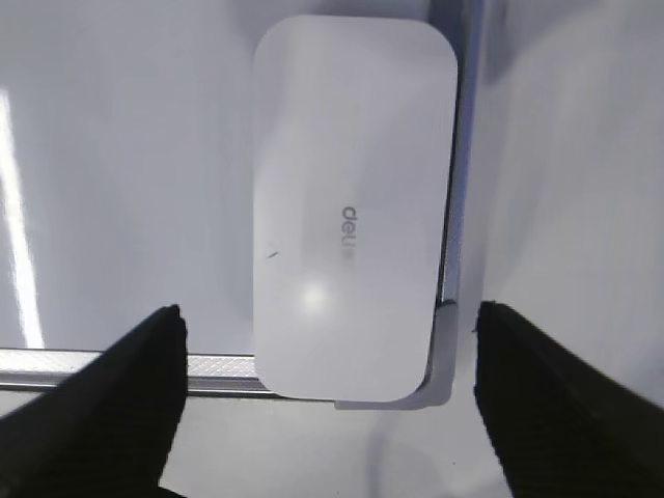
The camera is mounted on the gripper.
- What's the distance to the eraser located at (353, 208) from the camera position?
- 0.158 m.
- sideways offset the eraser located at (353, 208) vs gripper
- 0.008 m right.
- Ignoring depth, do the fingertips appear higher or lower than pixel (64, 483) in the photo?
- Higher.
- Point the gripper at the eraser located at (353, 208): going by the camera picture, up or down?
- Up.
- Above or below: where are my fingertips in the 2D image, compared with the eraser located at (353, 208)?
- Below.
